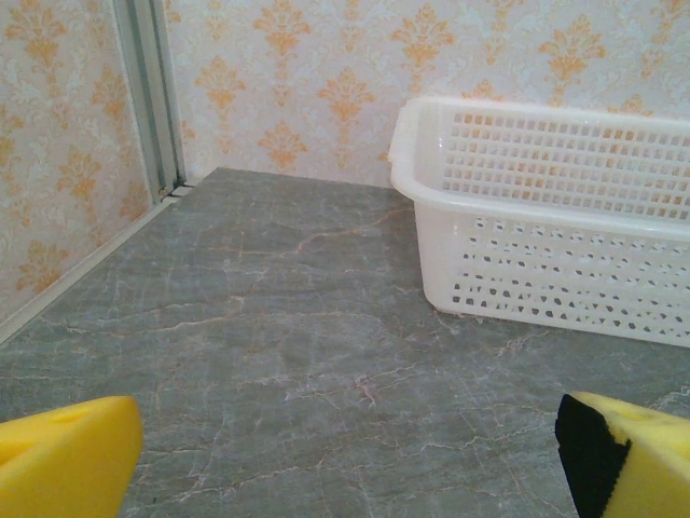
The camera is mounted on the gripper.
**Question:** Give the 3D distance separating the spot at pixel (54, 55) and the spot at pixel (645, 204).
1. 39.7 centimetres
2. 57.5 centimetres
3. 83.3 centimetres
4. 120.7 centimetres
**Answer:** 2

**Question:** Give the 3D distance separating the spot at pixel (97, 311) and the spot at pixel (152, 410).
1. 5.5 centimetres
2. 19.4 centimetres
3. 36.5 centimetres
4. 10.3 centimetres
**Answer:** 4

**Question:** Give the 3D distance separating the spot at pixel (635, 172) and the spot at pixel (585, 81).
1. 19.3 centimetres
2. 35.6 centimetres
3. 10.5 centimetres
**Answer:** 3

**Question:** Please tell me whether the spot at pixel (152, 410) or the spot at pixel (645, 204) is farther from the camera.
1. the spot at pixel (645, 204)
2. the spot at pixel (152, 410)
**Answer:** 1

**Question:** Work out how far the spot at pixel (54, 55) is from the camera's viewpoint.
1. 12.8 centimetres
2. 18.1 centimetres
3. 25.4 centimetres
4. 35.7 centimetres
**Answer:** 4

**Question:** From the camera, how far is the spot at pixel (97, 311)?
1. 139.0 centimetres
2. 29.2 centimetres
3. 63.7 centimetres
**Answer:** 2

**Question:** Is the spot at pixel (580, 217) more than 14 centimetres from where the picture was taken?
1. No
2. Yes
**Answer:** 2

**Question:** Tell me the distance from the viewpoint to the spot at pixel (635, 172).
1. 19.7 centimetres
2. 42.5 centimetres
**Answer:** 2

